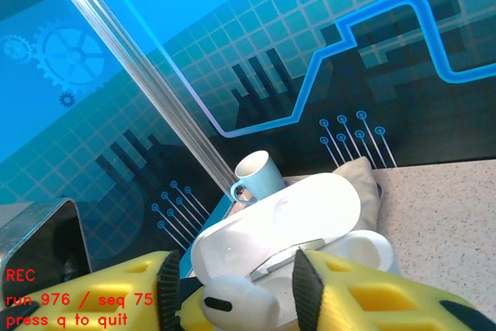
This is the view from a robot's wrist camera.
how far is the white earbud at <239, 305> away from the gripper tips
About 10 millimetres.

